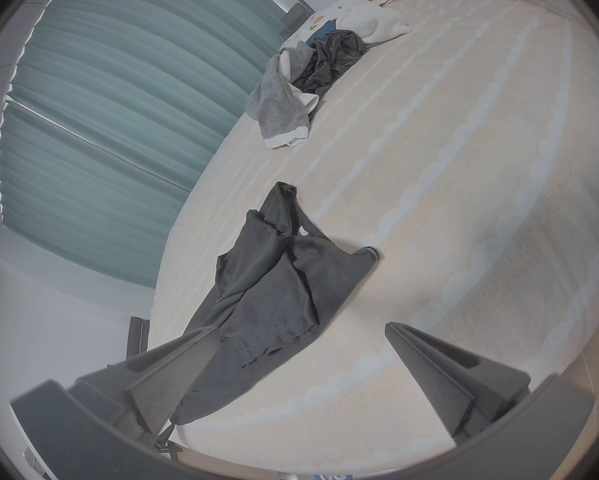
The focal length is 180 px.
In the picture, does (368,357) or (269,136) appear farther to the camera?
(269,136)

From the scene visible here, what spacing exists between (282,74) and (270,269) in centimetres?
34.4

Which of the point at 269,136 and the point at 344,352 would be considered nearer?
the point at 344,352

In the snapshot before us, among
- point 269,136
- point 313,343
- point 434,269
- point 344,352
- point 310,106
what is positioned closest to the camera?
point 434,269

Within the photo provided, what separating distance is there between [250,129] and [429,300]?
722 millimetres

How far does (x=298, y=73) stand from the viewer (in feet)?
0.973

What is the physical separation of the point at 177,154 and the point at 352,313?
1.674m

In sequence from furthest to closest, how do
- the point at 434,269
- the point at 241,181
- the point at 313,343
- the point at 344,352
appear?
the point at 241,181 > the point at 313,343 > the point at 344,352 > the point at 434,269

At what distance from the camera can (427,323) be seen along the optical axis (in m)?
0.100

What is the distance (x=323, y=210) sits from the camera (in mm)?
210

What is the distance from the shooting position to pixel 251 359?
18.2cm

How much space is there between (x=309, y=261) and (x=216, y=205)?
0.459 m

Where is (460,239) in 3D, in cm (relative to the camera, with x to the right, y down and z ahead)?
(11.3, 0.0, 10.2)

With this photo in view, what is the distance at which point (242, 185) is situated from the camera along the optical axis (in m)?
0.425

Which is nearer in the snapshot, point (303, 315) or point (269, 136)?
point (303, 315)

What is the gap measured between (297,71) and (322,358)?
0.476 meters

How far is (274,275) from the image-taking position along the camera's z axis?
20.4 centimetres

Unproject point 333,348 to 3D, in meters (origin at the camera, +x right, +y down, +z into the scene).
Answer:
(0.029, 0.092, 0.139)

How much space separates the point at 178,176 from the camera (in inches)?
52.65

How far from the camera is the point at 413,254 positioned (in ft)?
0.409

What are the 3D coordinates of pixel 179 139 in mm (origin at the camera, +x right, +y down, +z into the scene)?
(-949, -788, 1150)

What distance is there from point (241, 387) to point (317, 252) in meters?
0.191

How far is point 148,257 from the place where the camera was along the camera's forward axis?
5.665 feet
